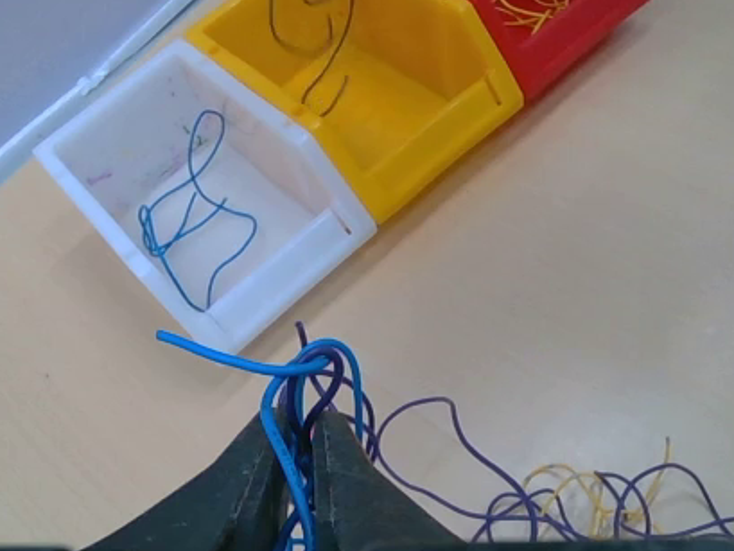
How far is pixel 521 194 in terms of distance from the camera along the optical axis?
43.5 centimetres

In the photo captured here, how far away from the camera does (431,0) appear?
0.427 metres

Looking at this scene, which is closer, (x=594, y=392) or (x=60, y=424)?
(x=594, y=392)

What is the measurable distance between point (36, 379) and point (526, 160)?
338mm

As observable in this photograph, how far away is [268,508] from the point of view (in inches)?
4.16

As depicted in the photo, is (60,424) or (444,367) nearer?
(444,367)

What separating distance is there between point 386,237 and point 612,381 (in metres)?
0.157

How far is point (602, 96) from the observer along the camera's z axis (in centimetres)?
46.5

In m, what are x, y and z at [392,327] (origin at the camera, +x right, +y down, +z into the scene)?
(0.014, 0.030, 0.403)

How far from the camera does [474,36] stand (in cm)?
42.1

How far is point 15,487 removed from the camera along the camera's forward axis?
15.49 inches

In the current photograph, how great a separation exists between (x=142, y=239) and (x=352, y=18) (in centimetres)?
21.1

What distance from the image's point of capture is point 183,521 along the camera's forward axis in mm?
83

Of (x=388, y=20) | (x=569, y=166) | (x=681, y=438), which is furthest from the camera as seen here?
(x=388, y=20)

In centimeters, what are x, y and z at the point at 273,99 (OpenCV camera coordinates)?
(-5.3, -9.9, 40.6)

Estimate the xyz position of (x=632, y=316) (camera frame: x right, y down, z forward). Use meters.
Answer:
(0.140, 0.022, 0.378)

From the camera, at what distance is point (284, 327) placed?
1.365 ft

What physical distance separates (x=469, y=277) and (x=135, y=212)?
0.236 m

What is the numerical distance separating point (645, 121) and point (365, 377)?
0.234 meters

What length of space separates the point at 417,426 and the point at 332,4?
305mm

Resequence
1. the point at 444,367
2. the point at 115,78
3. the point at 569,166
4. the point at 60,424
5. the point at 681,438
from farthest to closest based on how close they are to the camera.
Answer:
the point at 115,78 → the point at 569,166 → the point at 60,424 → the point at 444,367 → the point at 681,438

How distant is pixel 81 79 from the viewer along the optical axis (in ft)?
1.951

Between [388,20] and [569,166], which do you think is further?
[388,20]
